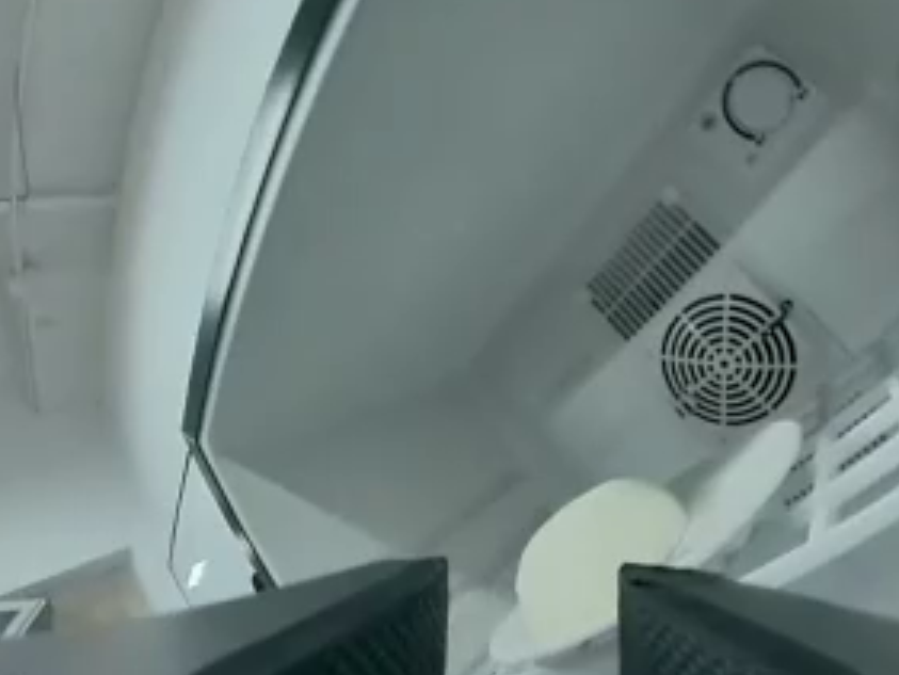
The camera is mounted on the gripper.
Prompt: Does the fan grille near (721, 359) have a width larger than 2 inches?
Response: Yes

Prompt: Guess how far the fan grille near (721, 359) is from the lens.
Response: Around 10.6 inches

Prompt: Depth of the food near (599, 551) from the viewer?
Response: Around 6.9 inches

